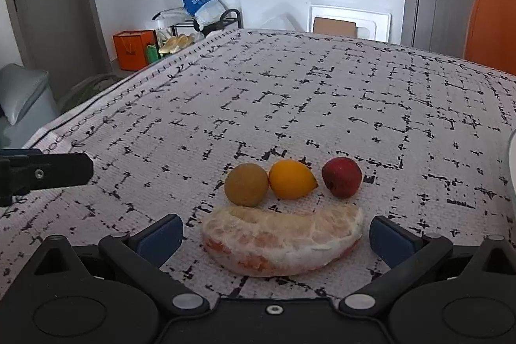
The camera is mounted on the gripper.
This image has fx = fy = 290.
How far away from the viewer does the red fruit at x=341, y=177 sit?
About 16.5 cm
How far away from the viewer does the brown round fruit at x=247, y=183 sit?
About 16.5 cm
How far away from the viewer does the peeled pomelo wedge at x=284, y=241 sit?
About 13.1 cm
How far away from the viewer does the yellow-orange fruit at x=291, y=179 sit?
About 16.7 cm
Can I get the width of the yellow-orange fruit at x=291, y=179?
About 2.5 cm
